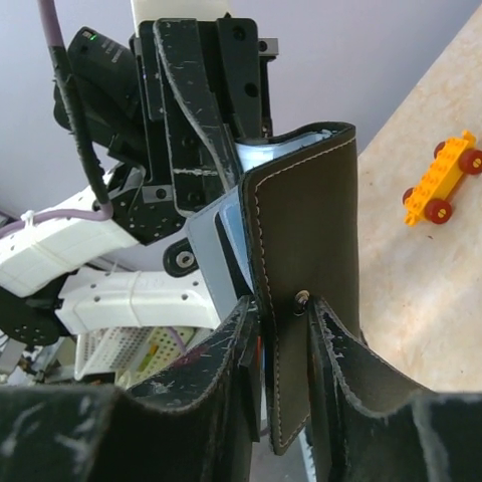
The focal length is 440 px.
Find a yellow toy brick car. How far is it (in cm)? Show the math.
Location: (459, 160)
Edge pixels: (412, 225), (474, 137)
Size in the image = sqrt((474 - 412)^2 + (225 - 137)^2) = 108 px
True size ≈ 11.5 cm
Distance = focal length * true size / size in the image = 440 * 11.5 / 108 = 46.9 cm
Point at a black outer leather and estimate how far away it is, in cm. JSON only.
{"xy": [299, 190], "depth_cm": 13.3}
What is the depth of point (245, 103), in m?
0.216
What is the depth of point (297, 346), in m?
0.143
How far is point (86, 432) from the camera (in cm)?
3.1
